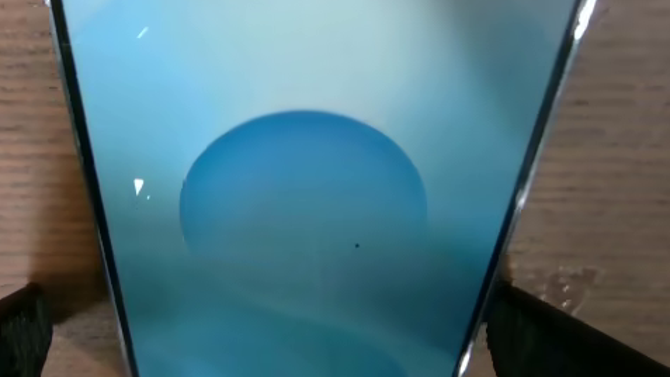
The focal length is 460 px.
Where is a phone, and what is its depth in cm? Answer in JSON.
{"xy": [316, 55], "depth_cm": 6.5}
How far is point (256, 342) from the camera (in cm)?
9.1
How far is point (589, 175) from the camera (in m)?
0.085
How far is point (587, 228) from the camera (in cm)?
9.0
